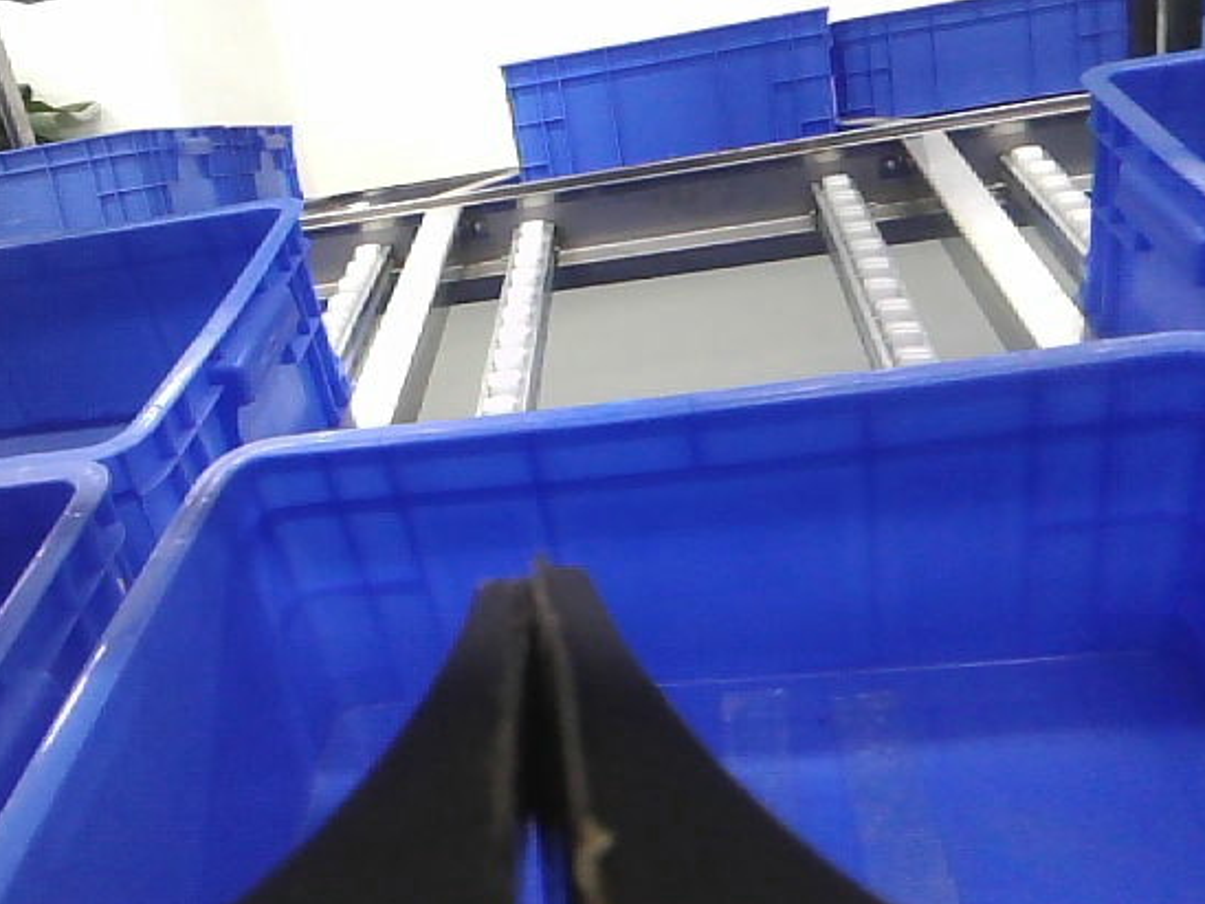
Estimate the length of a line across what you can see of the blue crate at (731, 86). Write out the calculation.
Physical size ~ 38.7 cm
Edge pixels: (514, 122), (828, 70)
Size in the image = sqrt((828 - 514)**2 + (122 - 70)**2) = 318 px
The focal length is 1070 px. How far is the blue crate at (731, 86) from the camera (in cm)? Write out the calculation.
Depth = focal length * physical size / size in the image = 1070 * 38.7 / 318 = 130.2 cm
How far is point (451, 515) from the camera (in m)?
0.473
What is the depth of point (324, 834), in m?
0.071
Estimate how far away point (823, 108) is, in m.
1.324
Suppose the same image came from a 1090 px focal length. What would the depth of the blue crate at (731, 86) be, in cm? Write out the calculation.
Depth = focal length * physical size / size in the image = 1090 * 38.7 / 318 = 132.7 cm
